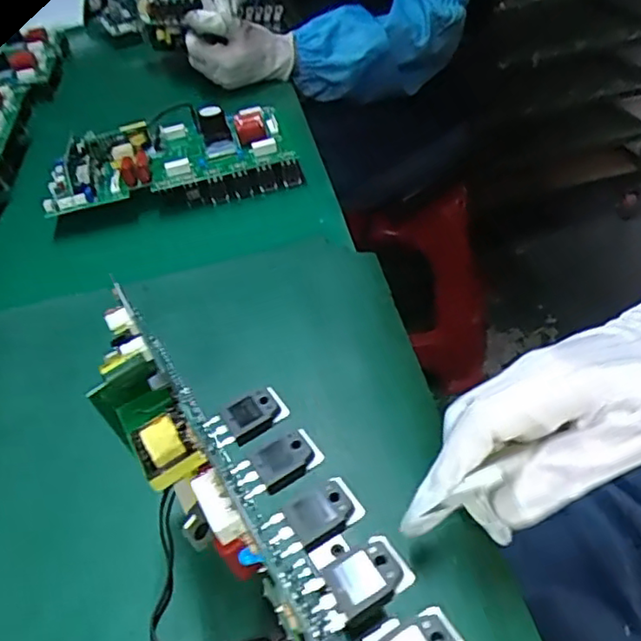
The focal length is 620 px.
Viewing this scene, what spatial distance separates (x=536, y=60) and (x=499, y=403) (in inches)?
53.25

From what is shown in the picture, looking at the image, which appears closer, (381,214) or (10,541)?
(10,541)

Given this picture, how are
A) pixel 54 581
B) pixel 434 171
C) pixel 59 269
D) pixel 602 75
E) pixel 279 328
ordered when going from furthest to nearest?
pixel 602 75, pixel 434 171, pixel 59 269, pixel 279 328, pixel 54 581

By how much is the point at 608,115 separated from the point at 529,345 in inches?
24.97

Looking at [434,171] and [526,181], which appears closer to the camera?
[434,171]

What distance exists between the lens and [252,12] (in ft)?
2.626

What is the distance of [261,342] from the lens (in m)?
0.412

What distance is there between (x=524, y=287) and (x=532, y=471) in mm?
1467

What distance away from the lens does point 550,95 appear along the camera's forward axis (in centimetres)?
145.7

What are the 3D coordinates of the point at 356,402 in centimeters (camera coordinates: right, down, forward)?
(2.1, 4.8, 36.1)

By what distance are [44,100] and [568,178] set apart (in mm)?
1252

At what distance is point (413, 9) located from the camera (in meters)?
0.786

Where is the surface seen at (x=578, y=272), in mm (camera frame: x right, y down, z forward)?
(733, -137, 1757)

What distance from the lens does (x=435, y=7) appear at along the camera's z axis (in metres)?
0.779

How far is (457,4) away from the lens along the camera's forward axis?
30.90 inches

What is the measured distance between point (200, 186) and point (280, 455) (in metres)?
0.408

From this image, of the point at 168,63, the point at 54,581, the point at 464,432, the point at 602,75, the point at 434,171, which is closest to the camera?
the point at 464,432

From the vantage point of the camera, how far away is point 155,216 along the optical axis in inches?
21.78

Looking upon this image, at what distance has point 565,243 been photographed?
1.652m

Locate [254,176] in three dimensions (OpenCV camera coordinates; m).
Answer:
(-0.059, -0.129, 0.557)

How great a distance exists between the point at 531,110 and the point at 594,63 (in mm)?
187

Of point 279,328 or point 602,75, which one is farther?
point 602,75

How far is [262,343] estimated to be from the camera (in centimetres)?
41.0
